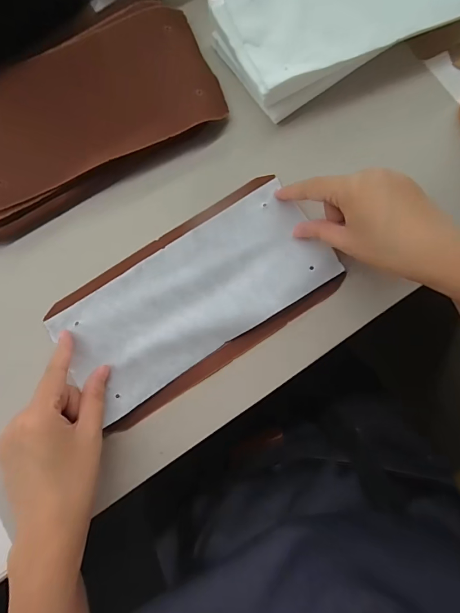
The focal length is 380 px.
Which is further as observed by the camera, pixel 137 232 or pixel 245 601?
pixel 137 232

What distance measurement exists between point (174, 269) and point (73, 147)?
0.480 ft

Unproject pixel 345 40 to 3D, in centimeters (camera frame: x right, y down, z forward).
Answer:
(10.3, -23.9, 32.4)

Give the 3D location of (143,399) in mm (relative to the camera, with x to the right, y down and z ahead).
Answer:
(-75, 79, 330)

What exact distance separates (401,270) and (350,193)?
0.218 ft

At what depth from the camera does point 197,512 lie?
41.7cm

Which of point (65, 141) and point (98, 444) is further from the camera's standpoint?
point (65, 141)

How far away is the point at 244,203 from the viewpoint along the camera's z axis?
35.4 cm

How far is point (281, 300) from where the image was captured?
1.083ft

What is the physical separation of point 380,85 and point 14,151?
35.1 cm

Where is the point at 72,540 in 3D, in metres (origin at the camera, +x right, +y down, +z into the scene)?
(-0.109, 0.159, 0.268)

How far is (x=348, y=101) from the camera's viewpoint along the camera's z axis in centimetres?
35.7

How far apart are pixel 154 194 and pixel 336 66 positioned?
0.674 feet

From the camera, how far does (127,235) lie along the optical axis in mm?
377

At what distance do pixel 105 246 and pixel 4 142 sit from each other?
0.128 meters

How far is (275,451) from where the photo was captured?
1.386ft

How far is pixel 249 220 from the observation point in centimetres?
35.1

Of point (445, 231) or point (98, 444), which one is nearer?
point (445, 231)

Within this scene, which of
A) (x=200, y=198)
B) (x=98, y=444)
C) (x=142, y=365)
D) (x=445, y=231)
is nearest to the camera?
(x=445, y=231)

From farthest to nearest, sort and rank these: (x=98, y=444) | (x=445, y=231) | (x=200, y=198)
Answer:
(x=200, y=198) > (x=98, y=444) > (x=445, y=231)

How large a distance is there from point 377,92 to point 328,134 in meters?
0.063

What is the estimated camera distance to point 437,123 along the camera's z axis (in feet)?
1.160

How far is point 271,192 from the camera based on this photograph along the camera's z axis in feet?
1.159
